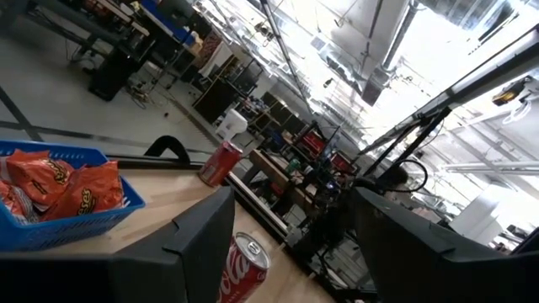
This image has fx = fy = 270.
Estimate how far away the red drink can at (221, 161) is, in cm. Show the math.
Physical span: about 12.3 cm
Edge pixels: (205, 182), (234, 146)
Span in pixels = sqrt((234 - 205)^2 + (182 - 146)^2) = 46 px
Depth = focal length * physical span / span in pixels = 270 * 12.3 / 46 = 72.2 cm
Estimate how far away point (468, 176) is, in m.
4.45
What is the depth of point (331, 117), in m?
5.25
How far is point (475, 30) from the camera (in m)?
2.34
